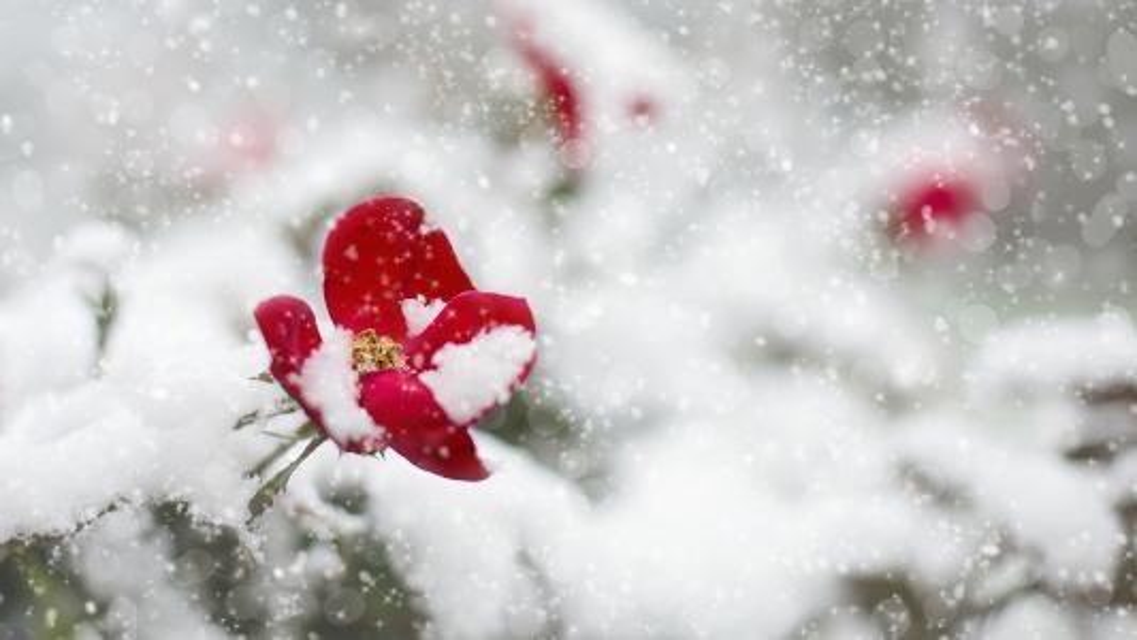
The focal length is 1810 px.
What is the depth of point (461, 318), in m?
0.336
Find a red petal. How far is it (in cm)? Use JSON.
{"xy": [387, 265], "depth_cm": 35.6}
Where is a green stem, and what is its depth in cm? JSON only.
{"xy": [278, 483], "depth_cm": 33.5}
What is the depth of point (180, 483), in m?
0.372
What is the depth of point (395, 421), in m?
0.325
